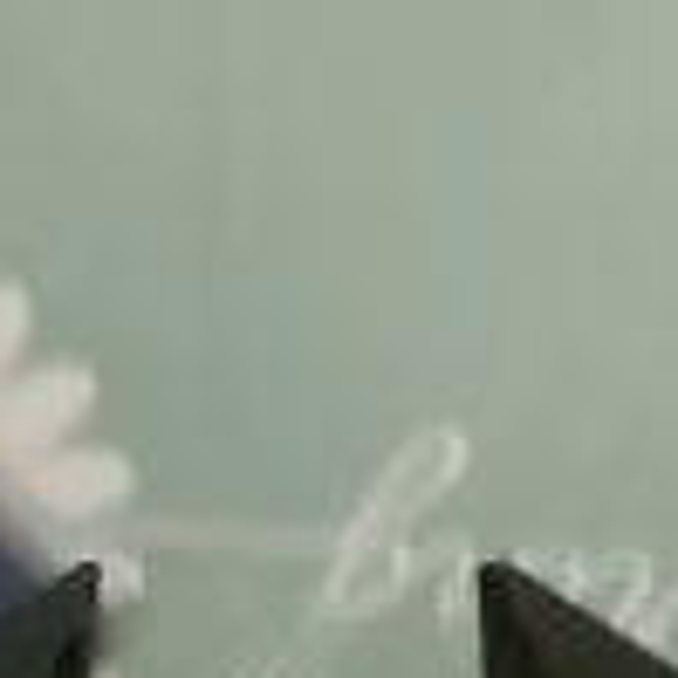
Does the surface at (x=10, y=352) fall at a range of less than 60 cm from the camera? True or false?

true

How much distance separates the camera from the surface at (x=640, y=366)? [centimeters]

26.2

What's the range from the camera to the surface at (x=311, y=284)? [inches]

10.9

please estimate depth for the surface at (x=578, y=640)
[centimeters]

16.9

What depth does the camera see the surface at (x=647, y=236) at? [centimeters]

25.6

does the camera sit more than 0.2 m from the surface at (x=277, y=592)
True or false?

true

